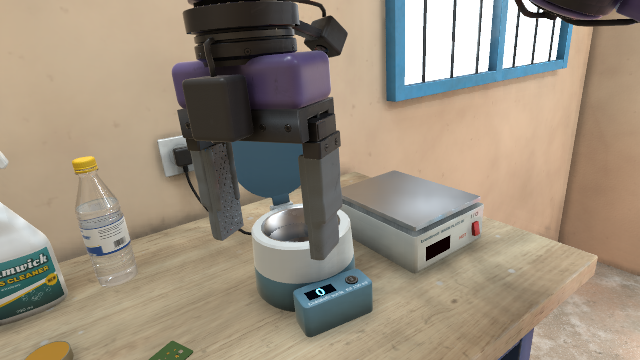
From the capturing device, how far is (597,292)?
180.5 centimetres

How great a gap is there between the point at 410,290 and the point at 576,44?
1793mm

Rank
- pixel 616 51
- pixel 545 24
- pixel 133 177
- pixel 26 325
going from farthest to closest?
pixel 616 51 > pixel 545 24 > pixel 133 177 > pixel 26 325

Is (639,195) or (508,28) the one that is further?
(639,195)

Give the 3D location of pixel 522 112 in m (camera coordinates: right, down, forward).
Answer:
(0.885, -0.295, 1.607)

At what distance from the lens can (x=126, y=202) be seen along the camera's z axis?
778 mm

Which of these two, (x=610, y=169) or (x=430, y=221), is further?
(x=610, y=169)

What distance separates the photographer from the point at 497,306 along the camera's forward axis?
1.656 feet

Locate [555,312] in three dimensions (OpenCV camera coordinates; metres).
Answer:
(1.088, 0.612, 1.699)

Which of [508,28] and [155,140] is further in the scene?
[508,28]

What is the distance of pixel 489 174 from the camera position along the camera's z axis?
5.172 ft

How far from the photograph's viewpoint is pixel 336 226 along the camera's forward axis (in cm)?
26.1

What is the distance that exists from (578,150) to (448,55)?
124.4 cm

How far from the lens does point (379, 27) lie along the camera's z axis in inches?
41.27

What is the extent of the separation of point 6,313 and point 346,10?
93.9 cm

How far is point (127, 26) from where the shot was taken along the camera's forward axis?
703 mm

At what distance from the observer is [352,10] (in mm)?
983

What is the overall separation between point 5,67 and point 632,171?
238.8 cm

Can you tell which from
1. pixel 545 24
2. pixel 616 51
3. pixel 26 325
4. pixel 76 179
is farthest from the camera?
pixel 616 51

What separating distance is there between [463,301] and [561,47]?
1586 millimetres

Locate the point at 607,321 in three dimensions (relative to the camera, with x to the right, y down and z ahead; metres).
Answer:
(1.270, 0.625, 1.625)

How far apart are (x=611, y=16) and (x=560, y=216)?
41.67 inches

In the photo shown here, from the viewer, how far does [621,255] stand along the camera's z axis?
1939mm
